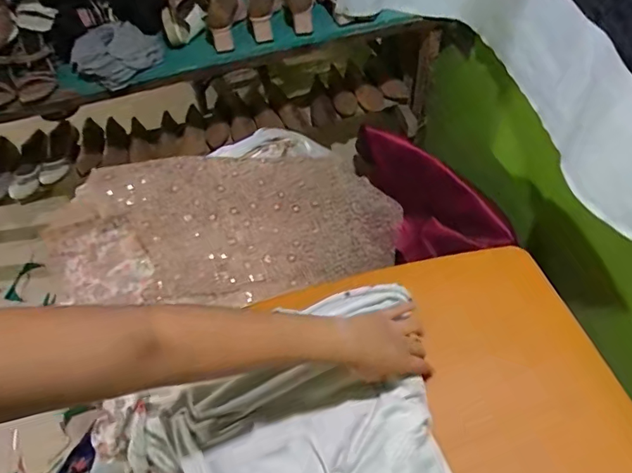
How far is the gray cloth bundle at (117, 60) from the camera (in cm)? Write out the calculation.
Endpoints: (70, 56), (164, 56)
Physical size ~ 22.9 cm
Size in pixels = 164 - 70 = 94 px
Focal length ~ 490 px
Distance = focal length * physical size / size in pixels = 490 * 22.9 / 94 = 119.4 cm
